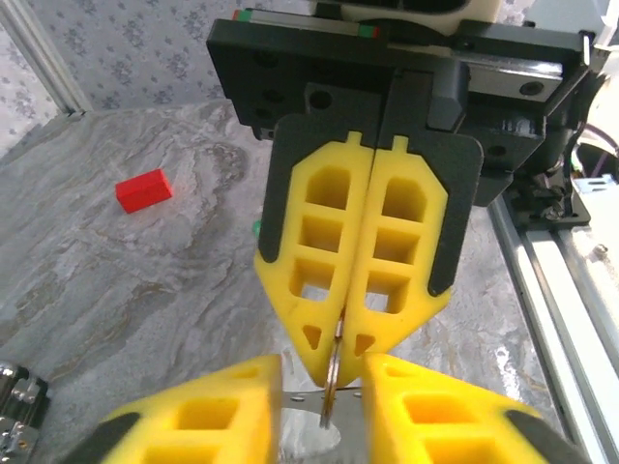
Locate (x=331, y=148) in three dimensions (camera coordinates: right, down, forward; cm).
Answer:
(0.4, -2.1, 9.5)

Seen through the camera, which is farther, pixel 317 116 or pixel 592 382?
pixel 592 382

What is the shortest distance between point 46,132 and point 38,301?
0.41 m

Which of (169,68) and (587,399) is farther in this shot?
(169,68)

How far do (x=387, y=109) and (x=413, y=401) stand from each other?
0.218 ft

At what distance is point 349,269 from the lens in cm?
9.5

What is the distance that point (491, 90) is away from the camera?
108 millimetres

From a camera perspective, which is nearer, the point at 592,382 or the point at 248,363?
the point at 248,363

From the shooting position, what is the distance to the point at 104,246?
441 millimetres

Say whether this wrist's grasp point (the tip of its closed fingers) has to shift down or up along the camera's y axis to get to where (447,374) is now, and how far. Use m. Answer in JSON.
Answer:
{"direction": "down", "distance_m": 0.075}

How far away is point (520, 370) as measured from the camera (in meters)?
0.29

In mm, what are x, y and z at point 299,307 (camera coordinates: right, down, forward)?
(-4, 19, 96)

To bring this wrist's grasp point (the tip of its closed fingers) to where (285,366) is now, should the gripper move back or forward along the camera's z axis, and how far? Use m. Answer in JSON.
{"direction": "forward", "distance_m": 0.221}

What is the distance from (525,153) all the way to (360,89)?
0.06 meters

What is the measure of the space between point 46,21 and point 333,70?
0.82 meters

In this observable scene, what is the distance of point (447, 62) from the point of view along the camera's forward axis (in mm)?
95

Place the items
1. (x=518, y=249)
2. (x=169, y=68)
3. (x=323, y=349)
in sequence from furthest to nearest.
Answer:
1. (x=169, y=68)
2. (x=518, y=249)
3. (x=323, y=349)

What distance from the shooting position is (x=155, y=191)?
474 mm

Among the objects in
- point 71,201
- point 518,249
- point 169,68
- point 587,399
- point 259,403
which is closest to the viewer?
point 259,403

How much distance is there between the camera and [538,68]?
100 mm

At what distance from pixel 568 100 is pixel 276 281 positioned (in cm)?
36.3

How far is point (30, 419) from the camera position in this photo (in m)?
0.28

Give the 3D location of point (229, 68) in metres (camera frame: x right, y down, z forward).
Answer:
(-0.024, -0.047, 0.107)

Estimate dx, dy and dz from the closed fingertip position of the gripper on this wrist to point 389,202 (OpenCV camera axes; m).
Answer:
(0.019, -0.043, 0.009)

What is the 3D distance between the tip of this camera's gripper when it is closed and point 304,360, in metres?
0.006

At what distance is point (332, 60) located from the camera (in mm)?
97
